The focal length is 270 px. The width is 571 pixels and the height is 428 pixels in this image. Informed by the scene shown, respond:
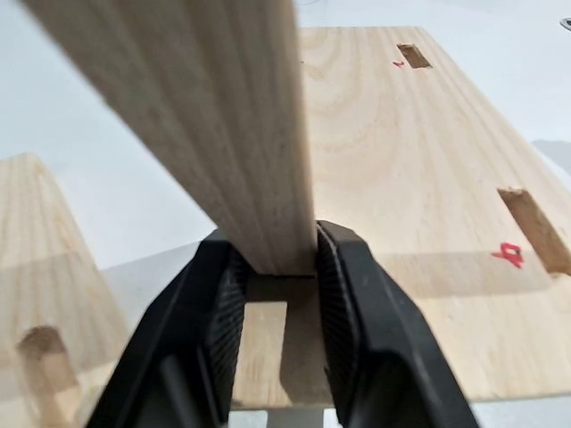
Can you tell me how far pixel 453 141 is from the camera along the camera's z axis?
132 mm

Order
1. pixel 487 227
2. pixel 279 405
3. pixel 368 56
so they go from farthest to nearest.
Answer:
pixel 368 56, pixel 487 227, pixel 279 405

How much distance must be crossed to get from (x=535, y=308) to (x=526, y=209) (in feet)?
0.151

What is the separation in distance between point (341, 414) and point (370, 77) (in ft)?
0.571

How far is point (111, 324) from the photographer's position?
9.2cm

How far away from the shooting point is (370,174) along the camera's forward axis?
11.9 centimetres

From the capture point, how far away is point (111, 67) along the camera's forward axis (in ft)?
0.115

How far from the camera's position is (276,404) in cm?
7.6

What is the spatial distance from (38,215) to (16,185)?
0.024 metres

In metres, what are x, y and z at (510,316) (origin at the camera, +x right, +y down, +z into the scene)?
(0.072, 0.030, 0.086)

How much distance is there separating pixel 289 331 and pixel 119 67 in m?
0.078

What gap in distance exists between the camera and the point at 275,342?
8.4cm

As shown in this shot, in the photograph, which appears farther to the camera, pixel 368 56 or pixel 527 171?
pixel 368 56

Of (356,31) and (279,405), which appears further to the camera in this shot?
(356,31)

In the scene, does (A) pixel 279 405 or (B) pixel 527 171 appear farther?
(B) pixel 527 171

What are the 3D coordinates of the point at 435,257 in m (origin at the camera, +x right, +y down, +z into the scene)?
(0.054, 0.012, 0.097)

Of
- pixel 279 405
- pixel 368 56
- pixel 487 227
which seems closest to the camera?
pixel 279 405

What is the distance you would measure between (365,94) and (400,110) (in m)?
0.022

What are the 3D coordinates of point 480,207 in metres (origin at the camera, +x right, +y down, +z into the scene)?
(0.079, -0.006, 0.109)

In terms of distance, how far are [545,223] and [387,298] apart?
0.311ft

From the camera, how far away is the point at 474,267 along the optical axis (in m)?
0.095

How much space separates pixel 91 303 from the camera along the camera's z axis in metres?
0.095

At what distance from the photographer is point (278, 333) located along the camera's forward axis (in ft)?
0.280
